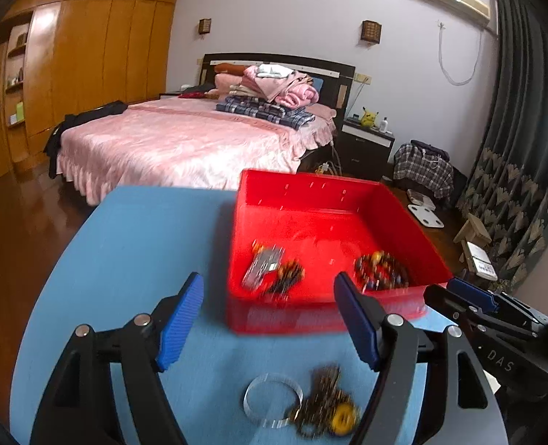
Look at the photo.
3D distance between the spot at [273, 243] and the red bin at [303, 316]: 14.4 centimeters
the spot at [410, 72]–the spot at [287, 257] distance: 239.0 centimeters
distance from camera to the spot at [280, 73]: 112.4 centimeters
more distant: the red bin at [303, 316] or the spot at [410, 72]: The spot at [410, 72]
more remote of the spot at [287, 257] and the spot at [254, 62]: The spot at [254, 62]
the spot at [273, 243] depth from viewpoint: 31.0 centimeters
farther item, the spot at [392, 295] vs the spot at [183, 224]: The spot at [183, 224]
